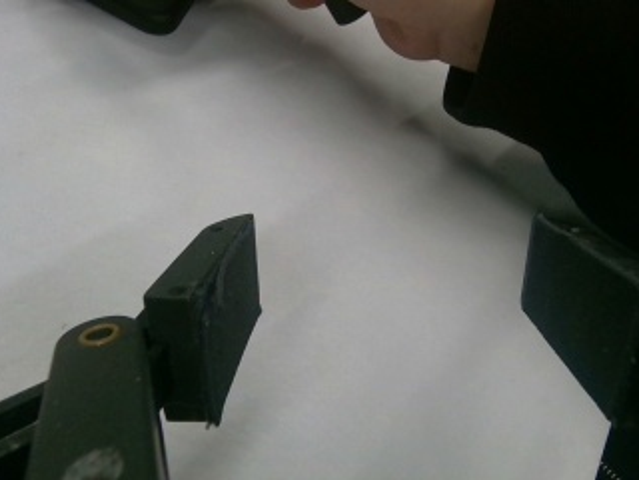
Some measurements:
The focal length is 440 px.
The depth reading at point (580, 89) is 17.9 cm.
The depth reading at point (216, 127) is 19.5 cm.
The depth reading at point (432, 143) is 24.0 cm.
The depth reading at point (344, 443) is 15.0 cm.
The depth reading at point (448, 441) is 16.2 cm.
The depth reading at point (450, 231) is 21.4 cm.
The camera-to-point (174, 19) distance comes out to 20.7 cm.
